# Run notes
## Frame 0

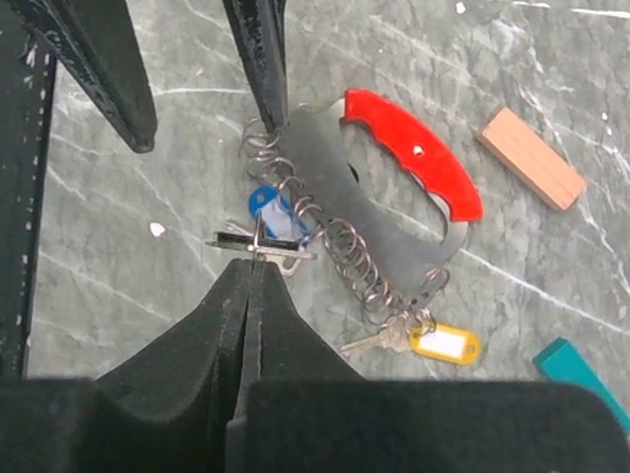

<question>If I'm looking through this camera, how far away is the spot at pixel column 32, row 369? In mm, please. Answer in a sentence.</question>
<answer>Along the camera's viewing axis, the spot at pixel column 32, row 369 is 390 mm out.</answer>
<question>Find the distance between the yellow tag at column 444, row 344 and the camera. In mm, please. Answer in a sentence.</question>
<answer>From the viewpoint of this photo, the yellow tag at column 444, row 344 is 420 mm away.</answer>
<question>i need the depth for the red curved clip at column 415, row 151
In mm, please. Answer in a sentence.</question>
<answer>The image puts the red curved clip at column 415, row 151 at a depth of 403 mm.</answer>
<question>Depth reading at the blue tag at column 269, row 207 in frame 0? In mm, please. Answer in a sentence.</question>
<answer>Judging by eye, the blue tag at column 269, row 207 in frame 0 is 400 mm from the camera.</answer>
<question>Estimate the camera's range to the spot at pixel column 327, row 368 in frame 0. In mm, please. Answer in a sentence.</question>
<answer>The distance from the camera to the spot at pixel column 327, row 368 in frame 0 is 87 mm.</answer>
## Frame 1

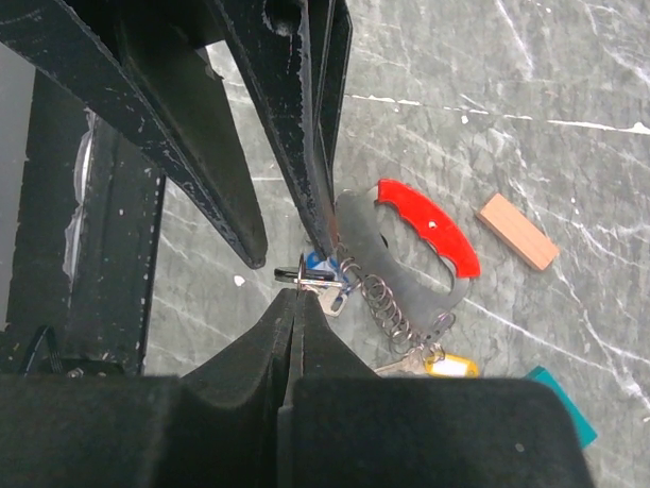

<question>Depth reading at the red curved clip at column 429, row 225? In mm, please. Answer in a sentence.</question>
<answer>The red curved clip at column 429, row 225 is at a depth of 399 mm.</answer>
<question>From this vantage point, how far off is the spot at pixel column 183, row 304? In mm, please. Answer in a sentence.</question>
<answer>The estimated depth of the spot at pixel column 183, row 304 from the camera is 395 mm.</answer>
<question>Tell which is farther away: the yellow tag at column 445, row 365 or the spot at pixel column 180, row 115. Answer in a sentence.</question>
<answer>Checking the yellow tag at column 445, row 365 against the spot at pixel column 180, row 115, the farther from the camera turns out to be the yellow tag at column 445, row 365.</answer>
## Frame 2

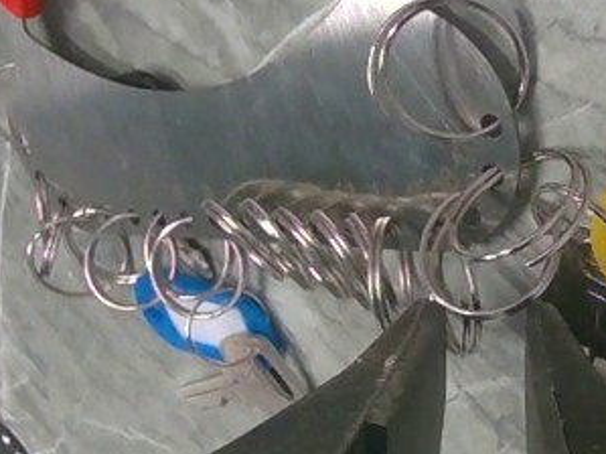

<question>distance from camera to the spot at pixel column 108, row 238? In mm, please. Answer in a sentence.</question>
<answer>The distance between the camera and the spot at pixel column 108, row 238 comes out to 244 mm.</answer>
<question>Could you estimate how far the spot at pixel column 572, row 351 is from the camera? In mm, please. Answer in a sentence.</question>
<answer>The depth of the spot at pixel column 572, row 351 is 111 mm.</answer>
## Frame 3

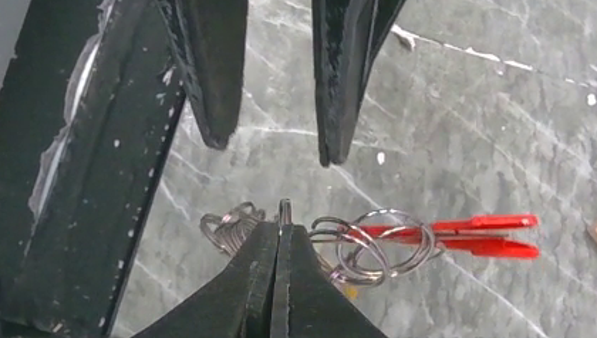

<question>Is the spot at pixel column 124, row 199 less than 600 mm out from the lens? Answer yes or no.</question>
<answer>Yes.</answer>
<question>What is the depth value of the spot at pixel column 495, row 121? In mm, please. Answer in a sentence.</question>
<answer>The distance between the lens and the spot at pixel column 495, row 121 is 400 mm.</answer>
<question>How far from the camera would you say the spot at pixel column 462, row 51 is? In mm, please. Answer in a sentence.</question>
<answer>Along the camera's viewing axis, the spot at pixel column 462, row 51 is 406 mm out.</answer>
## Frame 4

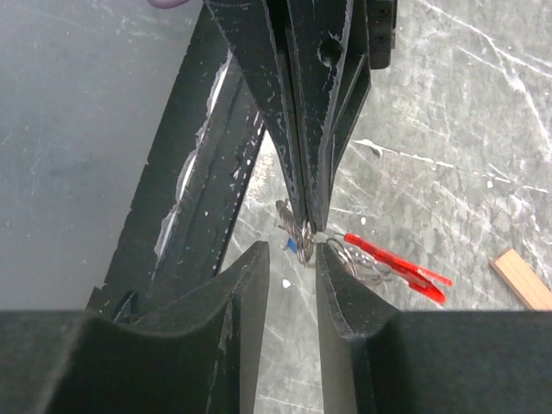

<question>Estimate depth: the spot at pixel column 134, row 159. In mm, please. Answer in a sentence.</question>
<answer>The spot at pixel column 134, row 159 has a depth from the camera of 442 mm.</answer>
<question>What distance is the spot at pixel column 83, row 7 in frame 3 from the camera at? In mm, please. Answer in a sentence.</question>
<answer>In camera coordinates, the spot at pixel column 83, row 7 in frame 3 has a depth of 412 mm.</answer>
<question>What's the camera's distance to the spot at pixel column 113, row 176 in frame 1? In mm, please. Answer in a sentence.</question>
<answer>The z-distance from the camera to the spot at pixel column 113, row 176 in frame 1 is 391 mm.</answer>
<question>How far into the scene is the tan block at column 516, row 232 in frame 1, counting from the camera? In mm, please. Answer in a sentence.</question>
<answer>The image puts the tan block at column 516, row 232 in frame 1 at a depth of 399 mm.</answer>
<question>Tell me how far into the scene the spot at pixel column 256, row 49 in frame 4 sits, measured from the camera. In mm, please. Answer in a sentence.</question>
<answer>The distance between the camera and the spot at pixel column 256, row 49 in frame 4 comes out to 128 mm.</answer>
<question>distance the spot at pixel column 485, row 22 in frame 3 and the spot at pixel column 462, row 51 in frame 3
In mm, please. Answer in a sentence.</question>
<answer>distance from the spot at pixel column 485, row 22 in frame 3 to the spot at pixel column 462, row 51 in frame 3 is roughly 26 mm</answer>
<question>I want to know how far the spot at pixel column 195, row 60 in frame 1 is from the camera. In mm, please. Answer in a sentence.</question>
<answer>The estimated depth of the spot at pixel column 195, row 60 in frame 1 from the camera is 138 mm.</answer>
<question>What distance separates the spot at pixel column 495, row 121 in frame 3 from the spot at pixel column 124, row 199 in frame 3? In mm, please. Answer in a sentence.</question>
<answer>The distance from the spot at pixel column 495, row 121 in frame 3 to the spot at pixel column 124, row 199 in frame 3 is 247 mm.</answer>
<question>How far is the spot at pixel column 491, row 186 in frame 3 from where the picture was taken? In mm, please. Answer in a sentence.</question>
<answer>Along the camera's viewing axis, the spot at pixel column 491, row 186 in frame 3 is 396 mm out.</answer>
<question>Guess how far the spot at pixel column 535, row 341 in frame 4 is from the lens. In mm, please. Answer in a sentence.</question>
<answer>The spot at pixel column 535, row 341 in frame 4 is at a depth of 30 mm.</answer>
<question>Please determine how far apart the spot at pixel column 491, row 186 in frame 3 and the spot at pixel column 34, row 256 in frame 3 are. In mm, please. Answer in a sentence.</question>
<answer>The real-world distance between the spot at pixel column 491, row 186 in frame 3 and the spot at pixel column 34, row 256 in frame 3 is approximately 298 mm.</answer>
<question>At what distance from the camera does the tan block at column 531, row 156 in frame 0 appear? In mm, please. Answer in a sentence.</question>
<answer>The z-distance from the camera to the tan block at column 531, row 156 in frame 0 is 408 mm.</answer>
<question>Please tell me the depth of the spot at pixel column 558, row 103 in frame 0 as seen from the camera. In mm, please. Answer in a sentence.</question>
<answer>The distance between the camera and the spot at pixel column 558, row 103 in frame 0 comes out to 424 mm.</answer>
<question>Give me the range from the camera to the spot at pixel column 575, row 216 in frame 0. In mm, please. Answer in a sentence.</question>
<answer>The spot at pixel column 575, row 216 in frame 0 has a depth from the camera of 430 mm.</answer>
